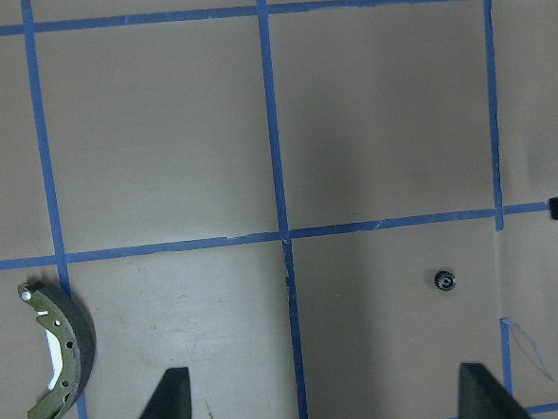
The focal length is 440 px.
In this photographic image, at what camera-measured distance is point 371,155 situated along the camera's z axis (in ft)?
1.572

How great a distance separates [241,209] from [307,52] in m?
0.181

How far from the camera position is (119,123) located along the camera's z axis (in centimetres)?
46.4

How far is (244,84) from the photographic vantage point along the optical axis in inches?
18.42

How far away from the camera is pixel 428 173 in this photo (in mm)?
483

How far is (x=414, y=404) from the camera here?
0.499m

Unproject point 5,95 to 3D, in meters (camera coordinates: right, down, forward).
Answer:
(-0.281, -0.117, 0.457)

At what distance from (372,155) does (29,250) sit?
0.380 meters

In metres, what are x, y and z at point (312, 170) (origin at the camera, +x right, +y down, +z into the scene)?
(0.036, -0.043, 0.477)

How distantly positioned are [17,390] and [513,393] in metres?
0.558

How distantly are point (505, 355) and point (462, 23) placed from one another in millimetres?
378

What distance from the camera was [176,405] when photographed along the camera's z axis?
5.02 inches

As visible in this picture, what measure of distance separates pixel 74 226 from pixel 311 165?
260 millimetres

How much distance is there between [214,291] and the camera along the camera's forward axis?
48.0cm

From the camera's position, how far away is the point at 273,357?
48.7 centimetres

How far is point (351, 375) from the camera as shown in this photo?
0.493m

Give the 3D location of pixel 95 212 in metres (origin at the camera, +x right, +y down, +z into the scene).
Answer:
(-0.194, 0.004, 0.469)

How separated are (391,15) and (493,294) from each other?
32.9cm
